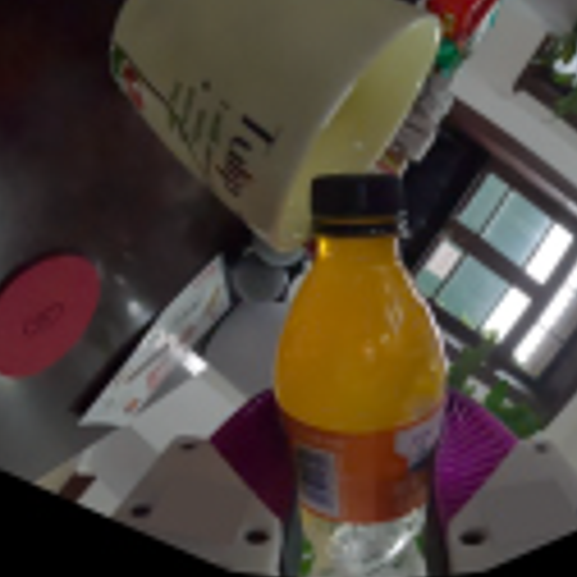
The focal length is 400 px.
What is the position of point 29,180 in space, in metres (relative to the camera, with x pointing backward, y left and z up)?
(-0.126, 0.102, 0.035)

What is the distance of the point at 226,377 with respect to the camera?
56.1 centimetres

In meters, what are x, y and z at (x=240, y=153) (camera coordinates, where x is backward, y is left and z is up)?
(-0.096, 0.013, 0.033)

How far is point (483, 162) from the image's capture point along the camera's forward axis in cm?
92.4

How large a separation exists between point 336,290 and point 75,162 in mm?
118

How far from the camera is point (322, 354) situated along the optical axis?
10.7cm

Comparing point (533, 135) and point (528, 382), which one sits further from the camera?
point (528, 382)

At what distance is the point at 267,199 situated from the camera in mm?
98

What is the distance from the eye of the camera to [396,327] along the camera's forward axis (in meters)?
0.104

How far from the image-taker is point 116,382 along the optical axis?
33.4cm

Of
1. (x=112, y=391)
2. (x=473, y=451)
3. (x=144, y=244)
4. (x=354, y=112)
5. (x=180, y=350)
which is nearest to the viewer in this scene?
(x=473, y=451)

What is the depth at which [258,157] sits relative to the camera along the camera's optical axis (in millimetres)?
93

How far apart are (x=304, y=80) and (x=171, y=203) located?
0.557ft

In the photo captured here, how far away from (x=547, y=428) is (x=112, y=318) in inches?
153.37

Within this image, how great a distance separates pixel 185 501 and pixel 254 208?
8.0 cm

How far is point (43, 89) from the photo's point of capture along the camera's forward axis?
0.338 ft

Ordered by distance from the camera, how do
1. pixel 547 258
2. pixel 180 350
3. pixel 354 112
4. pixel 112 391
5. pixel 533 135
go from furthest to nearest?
pixel 547 258, pixel 533 135, pixel 180 350, pixel 112 391, pixel 354 112

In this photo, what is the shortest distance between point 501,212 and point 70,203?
3738mm

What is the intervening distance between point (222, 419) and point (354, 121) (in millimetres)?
1386

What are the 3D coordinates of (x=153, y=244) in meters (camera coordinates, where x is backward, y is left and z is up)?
(-0.247, 0.088, 0.025)

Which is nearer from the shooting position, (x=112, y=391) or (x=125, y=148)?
(x=125, y=148)

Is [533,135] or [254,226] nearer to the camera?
[254,226]

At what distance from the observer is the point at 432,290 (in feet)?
11.667
